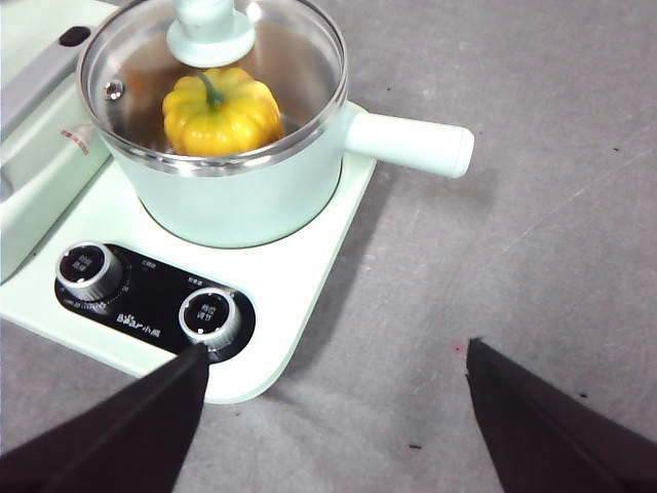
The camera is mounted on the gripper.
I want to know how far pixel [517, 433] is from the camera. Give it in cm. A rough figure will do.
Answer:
9 centimeters.
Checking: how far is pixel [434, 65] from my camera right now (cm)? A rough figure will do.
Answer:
50 centimeters.
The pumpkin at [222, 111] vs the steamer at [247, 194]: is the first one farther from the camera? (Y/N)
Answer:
Y.
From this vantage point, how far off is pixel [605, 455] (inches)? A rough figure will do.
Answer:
3 inches.
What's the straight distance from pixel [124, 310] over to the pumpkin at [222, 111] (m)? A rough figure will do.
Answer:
0.14 meters.
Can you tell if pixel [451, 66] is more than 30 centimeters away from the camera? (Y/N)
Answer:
Y.
